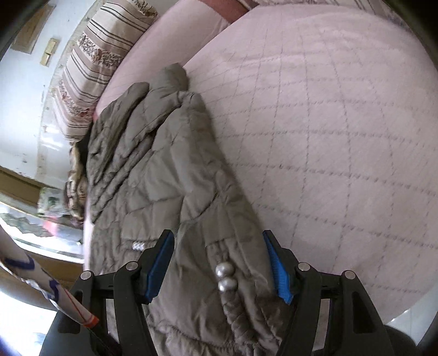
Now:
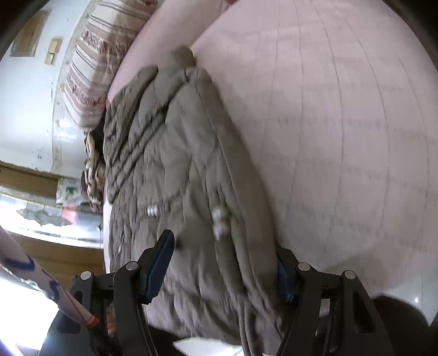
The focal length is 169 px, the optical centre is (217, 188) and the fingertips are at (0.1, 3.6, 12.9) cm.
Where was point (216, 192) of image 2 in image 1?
[218, 245]
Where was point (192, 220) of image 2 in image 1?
[189, 269]
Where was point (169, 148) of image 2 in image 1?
[156, 181]
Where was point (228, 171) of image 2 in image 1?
[231, 225]
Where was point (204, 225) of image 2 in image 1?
[202, 274]
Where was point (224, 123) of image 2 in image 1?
[220, 165]
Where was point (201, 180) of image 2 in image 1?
[195, 224]
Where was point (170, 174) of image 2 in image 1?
[159, 213]
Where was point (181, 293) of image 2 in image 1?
[178, 336]
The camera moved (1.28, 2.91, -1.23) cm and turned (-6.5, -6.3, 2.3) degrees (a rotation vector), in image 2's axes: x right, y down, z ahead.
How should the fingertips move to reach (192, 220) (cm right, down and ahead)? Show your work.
Match in image 1: (189, 269)
Lens distortion: too large to triangulate
Estimated depth ≈ 15.8 cm
Right of the camera = (x - centre x) × depth / focal length = (192 - 217) × 15.8 / 169 = -2.3 cm
Down from the camera = (y - centre y) × depth / focal length = (220 - 188) × 15.8 / 169 = 3.0 cm
Offset = (right, down, depth) - fingertips = (-2.3, 3.0, 15.8) - (0.1, 3.6, 12.9) = (-2.4, -0.6, 2.9) cm
Would the fingertips close on that exact spot? no
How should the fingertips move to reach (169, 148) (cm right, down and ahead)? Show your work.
Match in image 1: (156, 181)
Lens distortion: too large to triangulate
Estimated depth ≈ 22.9 cm
Right of the camera ≈ -6.8 cm
Down from the camera ≈ -5.7 cm
Offset = (right, down, depth) - fingertips = (-6.8, -5.7, 22.9) - (0.1, 3.6, 12.9) = (-6.9, -9.3, 10.0) cm
Would the fingertips close on that exact spot? no
